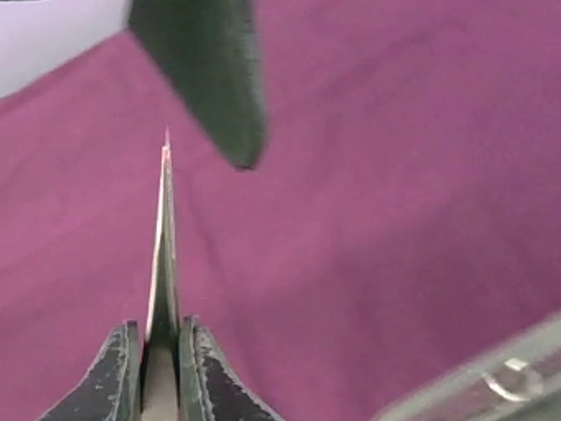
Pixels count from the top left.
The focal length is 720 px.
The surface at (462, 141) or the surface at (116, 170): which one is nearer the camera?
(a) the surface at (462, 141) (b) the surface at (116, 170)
a
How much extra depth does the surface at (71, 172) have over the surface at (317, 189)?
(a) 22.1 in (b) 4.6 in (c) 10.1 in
b
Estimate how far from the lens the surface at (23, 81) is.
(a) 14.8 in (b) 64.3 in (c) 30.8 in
c
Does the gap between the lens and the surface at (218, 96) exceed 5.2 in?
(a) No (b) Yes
b
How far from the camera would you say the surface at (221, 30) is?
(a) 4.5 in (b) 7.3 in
b
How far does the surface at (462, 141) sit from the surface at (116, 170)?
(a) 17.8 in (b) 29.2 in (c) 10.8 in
c
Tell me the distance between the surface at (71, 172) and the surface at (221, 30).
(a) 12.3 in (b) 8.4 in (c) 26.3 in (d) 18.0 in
d
